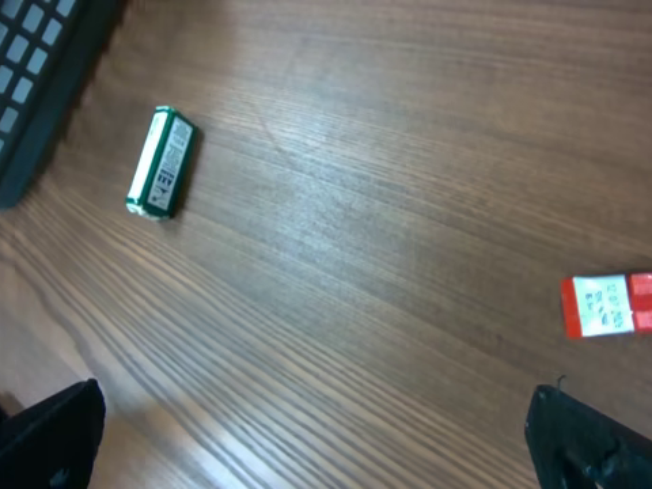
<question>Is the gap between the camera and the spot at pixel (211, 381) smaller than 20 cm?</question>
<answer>no</answer>
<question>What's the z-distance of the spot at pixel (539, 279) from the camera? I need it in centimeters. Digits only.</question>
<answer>27</answer>
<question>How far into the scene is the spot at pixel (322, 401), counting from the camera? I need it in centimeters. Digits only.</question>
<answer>31</answer>
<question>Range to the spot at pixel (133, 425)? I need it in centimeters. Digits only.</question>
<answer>37</answer>
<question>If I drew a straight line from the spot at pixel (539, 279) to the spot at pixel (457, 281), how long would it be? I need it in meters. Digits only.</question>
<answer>0.05</answer>
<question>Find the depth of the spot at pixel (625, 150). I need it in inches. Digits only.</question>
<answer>10</answer>
